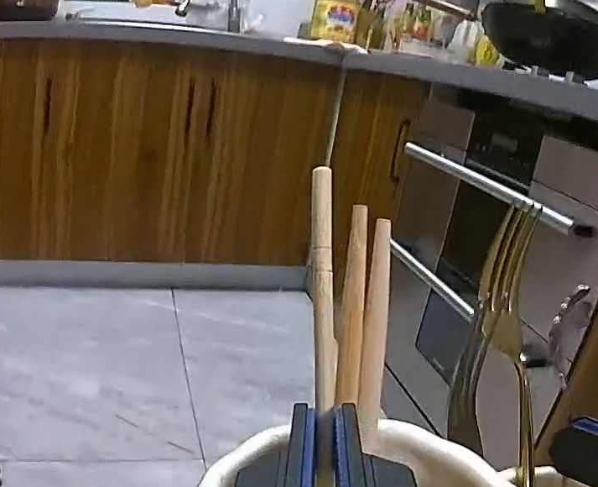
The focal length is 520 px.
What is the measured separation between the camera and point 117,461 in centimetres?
89.2

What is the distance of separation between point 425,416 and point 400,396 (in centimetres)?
10.6

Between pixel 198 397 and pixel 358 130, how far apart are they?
2.614 feet

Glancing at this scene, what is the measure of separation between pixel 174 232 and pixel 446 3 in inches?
39.20

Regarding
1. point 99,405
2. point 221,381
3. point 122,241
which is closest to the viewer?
point 99,405

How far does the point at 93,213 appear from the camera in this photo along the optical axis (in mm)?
1422

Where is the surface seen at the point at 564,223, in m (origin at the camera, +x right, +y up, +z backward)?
(0.347, 0.032, -0.618)

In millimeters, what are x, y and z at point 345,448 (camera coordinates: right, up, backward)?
(9, -41, -99)

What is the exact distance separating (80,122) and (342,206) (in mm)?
774

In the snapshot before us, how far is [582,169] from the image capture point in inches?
25.27

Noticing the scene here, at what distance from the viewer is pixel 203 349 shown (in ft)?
4.307

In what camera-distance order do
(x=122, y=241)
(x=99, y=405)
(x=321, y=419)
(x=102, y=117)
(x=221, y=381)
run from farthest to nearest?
1. (x=122, y=241)
2. (x=102, y=117)
3. (x=221, y=381)
4. (x=99, y=405)
5. (x=321, y=419)

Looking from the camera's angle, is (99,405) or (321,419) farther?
(99,405)

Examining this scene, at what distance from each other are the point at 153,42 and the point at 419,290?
946mm

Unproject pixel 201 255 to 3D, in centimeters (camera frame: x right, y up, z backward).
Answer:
(-29.9, -3.5, -157.3)

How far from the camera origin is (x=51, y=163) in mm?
1332

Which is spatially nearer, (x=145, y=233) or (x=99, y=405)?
(x=99, y=405)

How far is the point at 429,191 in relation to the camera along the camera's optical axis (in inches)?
40.66

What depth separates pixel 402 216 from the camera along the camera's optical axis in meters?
1.134

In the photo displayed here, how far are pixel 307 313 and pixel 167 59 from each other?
2.833 ft

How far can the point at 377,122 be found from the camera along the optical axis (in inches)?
49.70

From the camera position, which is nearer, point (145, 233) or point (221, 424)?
point (221, 424)

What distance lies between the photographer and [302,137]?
4.996 feet
